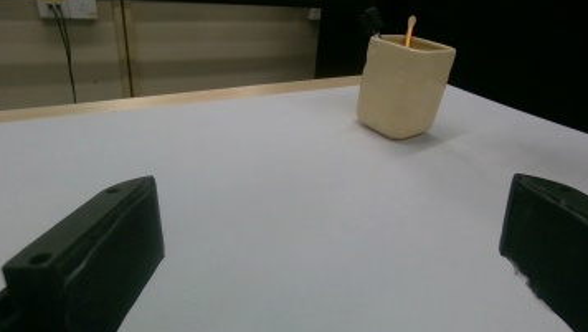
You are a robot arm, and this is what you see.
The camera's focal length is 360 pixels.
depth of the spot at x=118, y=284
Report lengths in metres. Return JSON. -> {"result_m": 0.073}
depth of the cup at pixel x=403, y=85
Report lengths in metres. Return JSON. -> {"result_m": 0.402}
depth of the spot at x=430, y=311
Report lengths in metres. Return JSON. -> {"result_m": 0.219}
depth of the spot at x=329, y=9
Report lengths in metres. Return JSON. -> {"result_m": 1.420}
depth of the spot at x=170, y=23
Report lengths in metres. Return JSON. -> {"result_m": 1.441}
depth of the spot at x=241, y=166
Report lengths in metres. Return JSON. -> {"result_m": 0.346}
